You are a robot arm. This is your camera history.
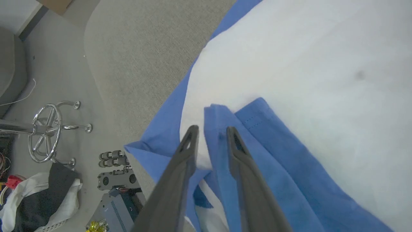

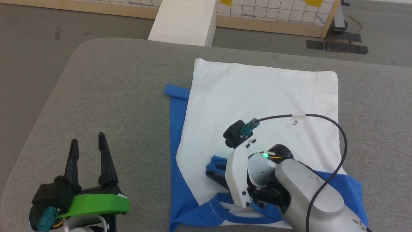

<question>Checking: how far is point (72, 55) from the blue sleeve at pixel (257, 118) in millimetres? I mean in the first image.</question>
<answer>roughly 1544 mm</answer>
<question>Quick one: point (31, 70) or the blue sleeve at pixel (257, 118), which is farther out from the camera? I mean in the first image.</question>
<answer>point (31, 70)</answer>
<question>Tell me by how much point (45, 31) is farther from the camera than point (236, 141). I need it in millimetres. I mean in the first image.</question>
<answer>roughly 1386 mm</answer>
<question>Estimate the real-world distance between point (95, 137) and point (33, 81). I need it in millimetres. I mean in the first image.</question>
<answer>roughly 1121 mm</answer>
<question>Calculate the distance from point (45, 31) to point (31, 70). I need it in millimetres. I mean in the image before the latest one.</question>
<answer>roughly 433 mm</answer>
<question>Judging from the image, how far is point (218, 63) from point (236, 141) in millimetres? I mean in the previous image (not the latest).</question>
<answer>roughly 93 mm</answer>
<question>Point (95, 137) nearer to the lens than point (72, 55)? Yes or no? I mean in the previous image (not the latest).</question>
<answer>yes</answer>
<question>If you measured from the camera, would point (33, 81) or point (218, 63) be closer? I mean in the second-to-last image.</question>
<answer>point (218, 63)</answer>
